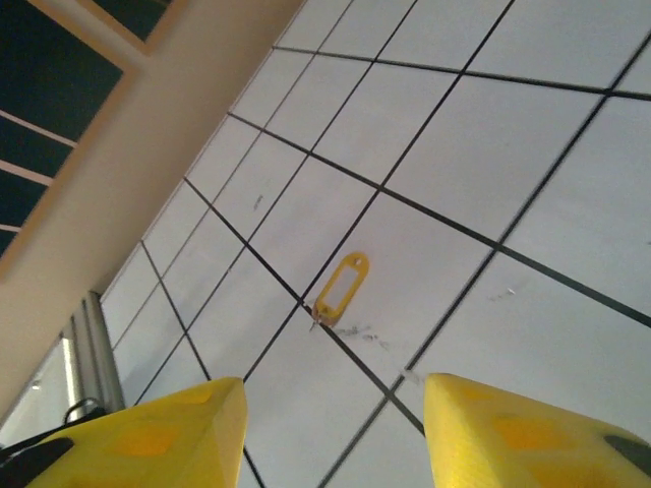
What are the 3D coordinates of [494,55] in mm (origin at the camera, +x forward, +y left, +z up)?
(272, -116, 132)

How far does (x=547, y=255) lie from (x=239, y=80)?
1.522 ft

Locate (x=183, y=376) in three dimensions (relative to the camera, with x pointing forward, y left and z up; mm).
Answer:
(348, 123, -112)

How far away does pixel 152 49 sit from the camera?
0.488 m

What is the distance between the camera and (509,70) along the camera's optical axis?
0.852ft

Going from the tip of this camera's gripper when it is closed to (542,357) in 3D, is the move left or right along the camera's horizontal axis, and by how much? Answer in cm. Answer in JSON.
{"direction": "right", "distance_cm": 9.7}

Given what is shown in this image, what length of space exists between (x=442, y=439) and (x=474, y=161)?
8.05 inches

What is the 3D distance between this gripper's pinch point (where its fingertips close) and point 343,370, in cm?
15.9

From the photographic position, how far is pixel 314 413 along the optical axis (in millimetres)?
247

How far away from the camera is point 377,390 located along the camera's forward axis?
0.227 m

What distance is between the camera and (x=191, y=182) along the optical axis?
0.498m

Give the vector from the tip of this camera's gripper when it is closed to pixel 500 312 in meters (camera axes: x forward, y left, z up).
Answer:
(0.108, -0.086, 0.002)

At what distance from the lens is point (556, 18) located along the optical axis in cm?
25.2

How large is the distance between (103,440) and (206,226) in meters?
0.379

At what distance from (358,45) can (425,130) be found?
15.5 centimetres

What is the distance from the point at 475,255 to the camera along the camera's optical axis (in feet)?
0.730

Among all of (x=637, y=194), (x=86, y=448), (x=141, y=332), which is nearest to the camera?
(x=86, y=448)

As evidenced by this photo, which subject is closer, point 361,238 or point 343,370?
point 343,370

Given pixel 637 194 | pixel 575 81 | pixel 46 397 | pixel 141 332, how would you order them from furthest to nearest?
1. pixel 46 397
2. pixel 141 332
3. pixel 575 81
4. pixel 637 194

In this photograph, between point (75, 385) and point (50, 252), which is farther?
point (50, 252)

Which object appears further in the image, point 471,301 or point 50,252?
point 50,252

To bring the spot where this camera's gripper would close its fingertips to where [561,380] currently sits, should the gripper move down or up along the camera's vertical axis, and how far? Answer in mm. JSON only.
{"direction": "down", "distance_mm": 23}

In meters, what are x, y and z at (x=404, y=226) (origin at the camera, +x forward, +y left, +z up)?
(0.262, -0.052, 0.014)

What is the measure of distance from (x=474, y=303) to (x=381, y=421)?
0.081m

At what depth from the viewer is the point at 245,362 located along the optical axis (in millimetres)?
305

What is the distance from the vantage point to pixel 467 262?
0.224m

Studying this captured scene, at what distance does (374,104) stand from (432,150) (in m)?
0.086
